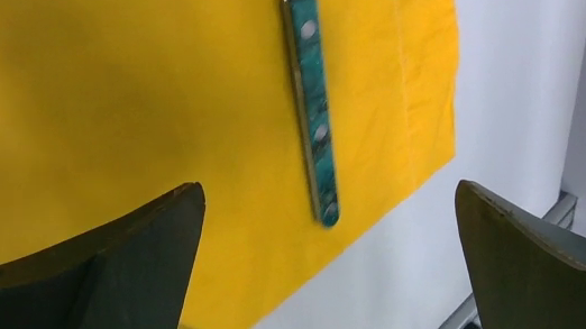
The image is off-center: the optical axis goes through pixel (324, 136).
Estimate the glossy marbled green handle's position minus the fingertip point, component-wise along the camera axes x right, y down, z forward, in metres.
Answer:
(-0.007, -0.049, 0.022)
